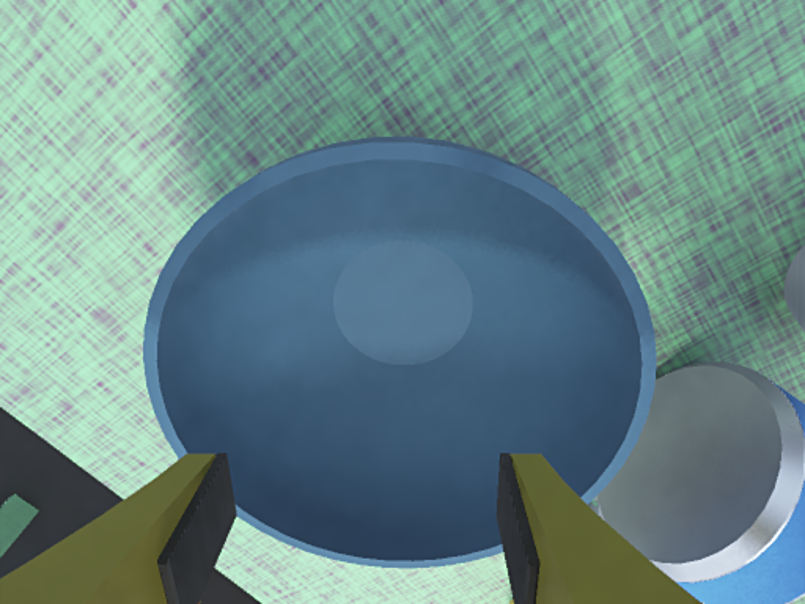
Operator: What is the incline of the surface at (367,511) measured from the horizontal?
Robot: approx. 77 degrees
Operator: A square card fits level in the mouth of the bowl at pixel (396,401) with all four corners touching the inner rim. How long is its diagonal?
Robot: approx. 145 millimeters
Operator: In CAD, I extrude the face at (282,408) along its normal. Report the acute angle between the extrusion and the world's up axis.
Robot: approx. 49 degrees
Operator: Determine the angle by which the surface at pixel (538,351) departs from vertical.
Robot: approx. 48 degrees
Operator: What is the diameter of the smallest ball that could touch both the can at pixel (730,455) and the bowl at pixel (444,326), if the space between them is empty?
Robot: approx. 33 millimeters
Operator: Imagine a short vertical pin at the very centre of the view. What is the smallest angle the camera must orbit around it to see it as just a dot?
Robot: approx. 26 degrees
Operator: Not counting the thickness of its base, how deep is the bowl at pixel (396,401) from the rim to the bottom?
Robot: approx. 64 millimeters
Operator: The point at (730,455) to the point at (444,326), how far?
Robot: approx. 111 millimeters
